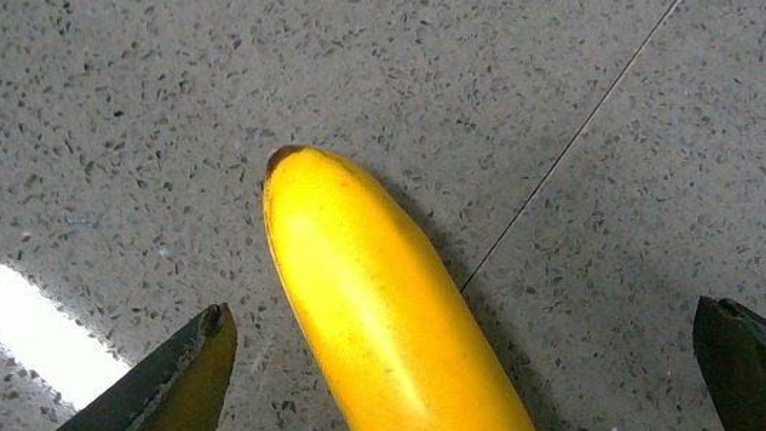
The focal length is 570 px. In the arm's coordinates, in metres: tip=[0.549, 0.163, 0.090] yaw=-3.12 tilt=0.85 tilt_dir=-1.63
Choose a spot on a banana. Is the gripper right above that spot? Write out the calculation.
Banana: pixel (394, 351)
Going straight down, the gripper lands at: (429, 325)
Gap right in the picture ~ -0.007 m
Gap up in the picture ~ -0.006 m
Picture right, in the arm's axes = (cos(yaw), sin(yaw)) = (cos(-3.12), sin(-3.12)) = (-1.000, -0.022)
Picture up, in the arm's axes = (-sin(yaw), cos(yaw)) = (0.022, -1.000)
Move = gap right * picture right + gap up * picture up = -0.007 * (-1.000, -0.022) + (-0.006) * (0.022, -1.000) = (0.007, 0.006) m
Target = tip + move = (0.549, 0.163) + (0.007, 0.006) = (0.556, 0.169) m
Length of the move = sqrt(0.007**2 + 0.006**2) = 0.009 m
Lined up (within 0.02 m)? 0.009 < 0.02, so yes
